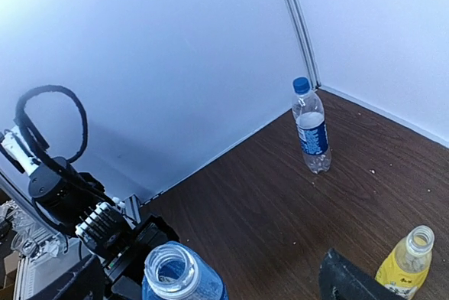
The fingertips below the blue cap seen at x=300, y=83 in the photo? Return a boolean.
true
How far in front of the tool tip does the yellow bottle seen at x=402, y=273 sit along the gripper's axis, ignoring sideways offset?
approx. 2.3 inches
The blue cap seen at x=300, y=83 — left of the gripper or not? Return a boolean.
false
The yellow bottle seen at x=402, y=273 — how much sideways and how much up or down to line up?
8.3 inches right, then 5.2 inches down
